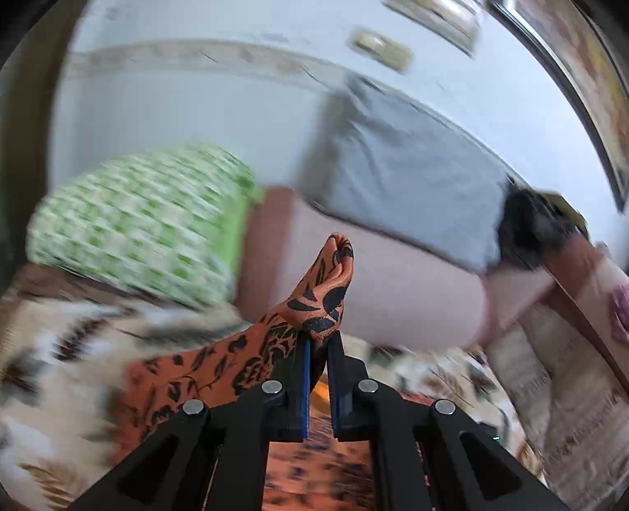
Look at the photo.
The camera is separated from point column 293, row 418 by 6.5 centimeters.
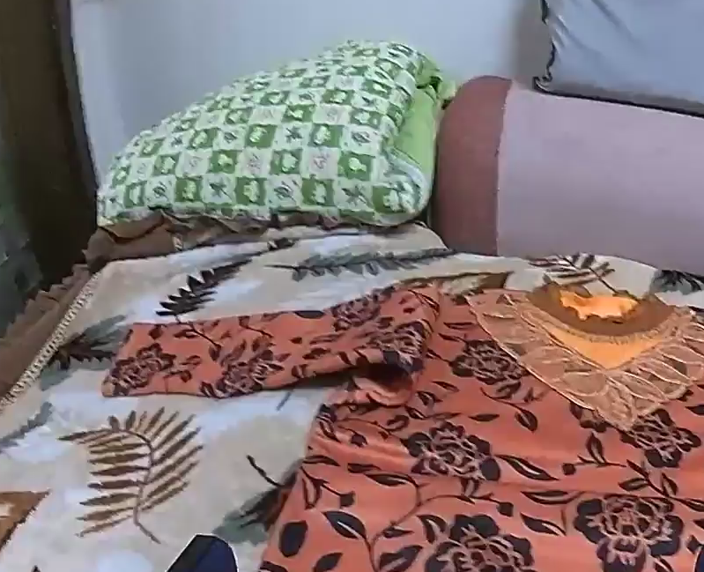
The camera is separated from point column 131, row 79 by 115.3 centimeters.
